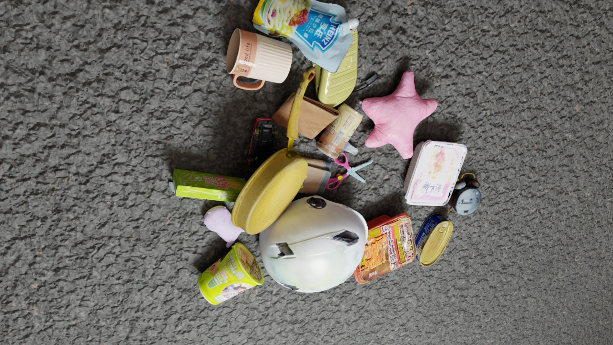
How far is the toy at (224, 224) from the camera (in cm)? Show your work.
Edge pixels: (208, 210), (237, 238)
Real span ≈ 9.1 cm
Apparent span = √((237 - 208)² + (238 - 210)²) = 40 px
Focal length ≈ 440 px
Distance from the camera = focal length × real span / apparent span = 440 × 9.1 / 40 = 100.1 cm
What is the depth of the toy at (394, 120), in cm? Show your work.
Edge pixels: (405, 71), (405, 159)
Real span ≈ 20.1 cm
Apparent span = 159 - 71 = 88 px
Distance from the camera = focal length × real span / apparent span = 440 × 20.1 / 88 = 100.5 cm
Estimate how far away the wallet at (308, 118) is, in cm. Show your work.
Edge pixels: (271, 118), (338, 112)
Real span ≈ 14.2 cm
Apparent span = √((338 - 271)² + (118 - 112)²) = 67 px
Distance from the camera = focal length × real span / apparent span = 440 × 14.2 / 67 = 93.3 cm
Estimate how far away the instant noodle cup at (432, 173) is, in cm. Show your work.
Edge pixels: (443, 141), (422, 205)
Real span ≈ 17.2 cm
Apparent span = √((443 - 422)² + (205 - 141)²) = 67 px
Distance from the camera = focal length × real span / apparent span = 440 × 17.2 / 67 = 113.0 cm
